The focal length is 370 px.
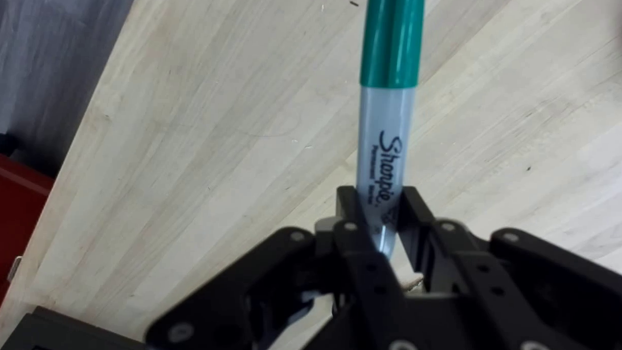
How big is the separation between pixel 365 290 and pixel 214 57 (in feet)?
0.95

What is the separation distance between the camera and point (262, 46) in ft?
1.06

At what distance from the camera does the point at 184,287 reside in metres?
0.55

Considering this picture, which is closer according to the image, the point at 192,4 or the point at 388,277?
the point at 388,277

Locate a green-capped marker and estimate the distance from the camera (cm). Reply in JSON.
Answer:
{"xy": [388, 117], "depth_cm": 14.2}

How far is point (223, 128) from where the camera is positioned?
0.37m

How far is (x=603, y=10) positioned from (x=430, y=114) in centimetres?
15.0

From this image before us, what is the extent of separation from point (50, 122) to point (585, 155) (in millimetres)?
1799

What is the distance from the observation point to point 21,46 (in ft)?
4.40

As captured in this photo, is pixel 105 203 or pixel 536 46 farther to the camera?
pixel 105 203

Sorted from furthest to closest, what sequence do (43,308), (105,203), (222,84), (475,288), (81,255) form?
(43,308) > (81,255) > (105,203) > (222,84) > (475,288)

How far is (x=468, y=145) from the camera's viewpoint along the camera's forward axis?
373 millimetres

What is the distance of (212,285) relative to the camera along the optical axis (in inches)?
3.83

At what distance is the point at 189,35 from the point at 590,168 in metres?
0.41

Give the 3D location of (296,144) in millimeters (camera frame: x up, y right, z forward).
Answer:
(31, -15, 380)

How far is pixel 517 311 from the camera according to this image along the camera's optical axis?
81mm

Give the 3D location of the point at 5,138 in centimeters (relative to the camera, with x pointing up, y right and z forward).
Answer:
(15.5, -127.3, 156.7)

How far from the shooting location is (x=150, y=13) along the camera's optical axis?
12.27 inches
